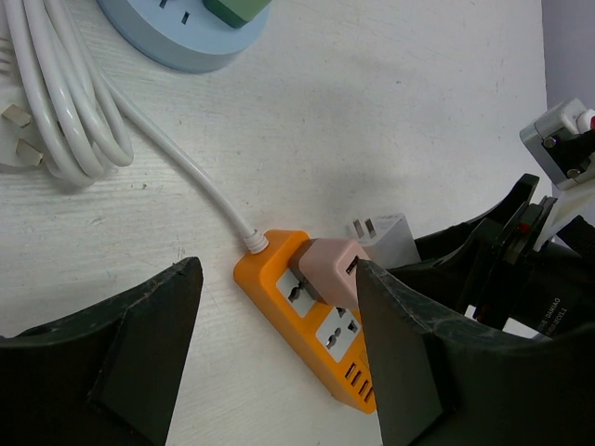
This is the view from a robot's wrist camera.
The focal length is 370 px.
the orange power strip or the plug at (325, 262) nearest fingertips: The plug.
